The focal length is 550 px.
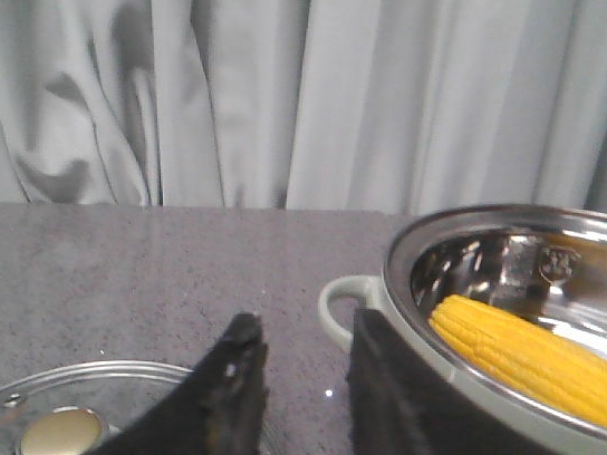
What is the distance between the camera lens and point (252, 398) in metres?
0.096

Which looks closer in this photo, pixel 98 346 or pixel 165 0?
pixel 98 346

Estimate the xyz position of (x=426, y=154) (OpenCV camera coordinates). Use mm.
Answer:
(159, -94, 709)

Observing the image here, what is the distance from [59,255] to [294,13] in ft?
1.205

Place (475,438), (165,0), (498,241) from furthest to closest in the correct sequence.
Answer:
(165,0) → (498,241) → (475,438)

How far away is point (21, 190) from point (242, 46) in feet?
1.078

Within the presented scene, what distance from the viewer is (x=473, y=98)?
2.174ft

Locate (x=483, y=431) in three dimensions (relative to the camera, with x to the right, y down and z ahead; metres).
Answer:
(0.026, 0.029, 0.079)

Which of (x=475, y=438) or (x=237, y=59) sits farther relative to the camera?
(x=237, y=59)

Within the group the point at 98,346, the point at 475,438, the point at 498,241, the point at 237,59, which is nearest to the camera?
the point at 475,438

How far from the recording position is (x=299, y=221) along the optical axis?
0.693 m

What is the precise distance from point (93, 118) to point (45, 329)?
0.958ft

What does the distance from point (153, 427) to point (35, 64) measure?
66.9 centimetres

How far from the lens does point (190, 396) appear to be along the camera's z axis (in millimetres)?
86

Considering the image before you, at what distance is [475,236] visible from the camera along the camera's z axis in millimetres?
399

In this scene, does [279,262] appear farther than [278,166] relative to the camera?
No

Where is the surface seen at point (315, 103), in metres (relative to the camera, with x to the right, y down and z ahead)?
(0.014, -0.149, 0.656)

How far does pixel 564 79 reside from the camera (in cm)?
67.8

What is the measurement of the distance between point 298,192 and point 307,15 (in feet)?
0.709

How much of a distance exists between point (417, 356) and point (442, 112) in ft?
2.047

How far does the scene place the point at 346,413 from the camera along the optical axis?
1.332ft

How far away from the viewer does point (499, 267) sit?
1.347 feet

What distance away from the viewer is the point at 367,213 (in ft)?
2.377
